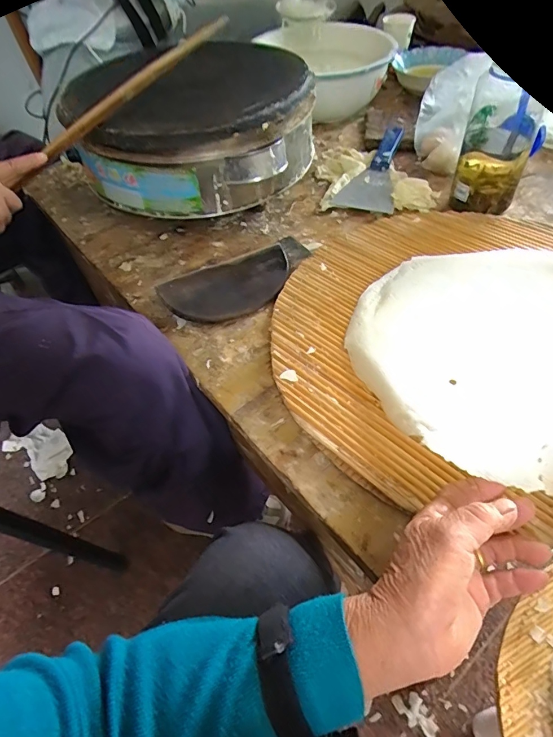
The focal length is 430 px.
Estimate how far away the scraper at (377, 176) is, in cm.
71.0
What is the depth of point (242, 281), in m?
0.541
